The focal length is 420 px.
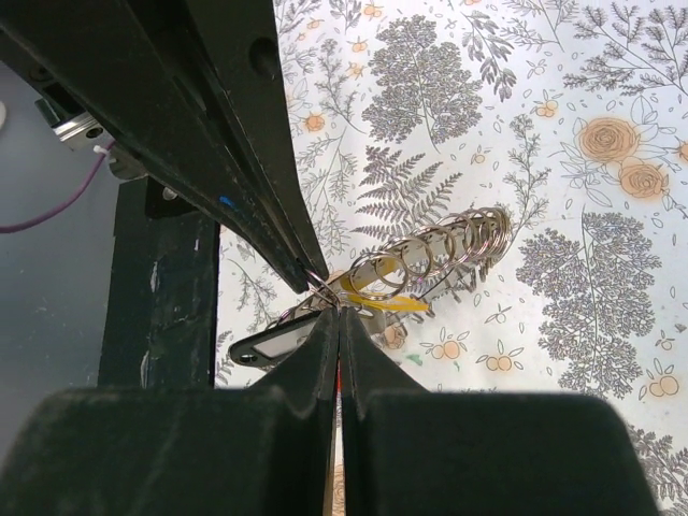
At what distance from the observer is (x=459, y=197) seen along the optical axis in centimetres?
33.9

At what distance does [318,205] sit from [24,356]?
0.35m

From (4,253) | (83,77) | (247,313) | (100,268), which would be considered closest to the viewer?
(83,77)

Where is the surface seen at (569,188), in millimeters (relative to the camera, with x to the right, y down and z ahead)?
(168, -55, 314)

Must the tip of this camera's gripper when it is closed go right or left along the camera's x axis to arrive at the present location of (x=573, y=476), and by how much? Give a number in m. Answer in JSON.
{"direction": "right", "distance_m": 0.018}

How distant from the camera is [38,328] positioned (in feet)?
1.44

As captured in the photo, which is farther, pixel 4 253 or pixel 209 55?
pixel 4 253

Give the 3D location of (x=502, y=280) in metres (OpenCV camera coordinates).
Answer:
(0.116, 0.013, 0.309)

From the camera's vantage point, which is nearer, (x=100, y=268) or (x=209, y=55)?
(x=209, y=55)

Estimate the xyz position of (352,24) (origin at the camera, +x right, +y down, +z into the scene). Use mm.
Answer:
(8, -248, 436)

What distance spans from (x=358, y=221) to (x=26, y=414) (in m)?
0.37

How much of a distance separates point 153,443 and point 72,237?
0.52 m

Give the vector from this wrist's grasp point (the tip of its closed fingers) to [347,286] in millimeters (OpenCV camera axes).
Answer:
(3, -10, 7)

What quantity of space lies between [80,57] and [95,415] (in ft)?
0.26

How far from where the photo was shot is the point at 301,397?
0.07m

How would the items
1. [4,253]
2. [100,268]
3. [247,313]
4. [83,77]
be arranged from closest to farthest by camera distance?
1. [83,77]
2. [247,313]
3. [100,268]
4. [4,253]

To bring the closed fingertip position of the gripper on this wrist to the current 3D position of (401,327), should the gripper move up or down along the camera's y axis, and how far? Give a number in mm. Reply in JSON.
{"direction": "down", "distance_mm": 30}

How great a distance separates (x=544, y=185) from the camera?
32.1 centimetres

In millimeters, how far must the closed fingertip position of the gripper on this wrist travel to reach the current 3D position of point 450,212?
215

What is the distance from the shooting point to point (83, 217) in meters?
0.47

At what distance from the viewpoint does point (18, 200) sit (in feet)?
1.70

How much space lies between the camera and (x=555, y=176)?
1.052ft

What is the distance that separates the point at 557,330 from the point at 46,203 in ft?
1.83

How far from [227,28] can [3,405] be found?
1.624 feet

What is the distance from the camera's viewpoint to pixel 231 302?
37.3cm

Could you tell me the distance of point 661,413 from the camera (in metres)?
0.26

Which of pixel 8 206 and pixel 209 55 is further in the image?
pixel 8 206
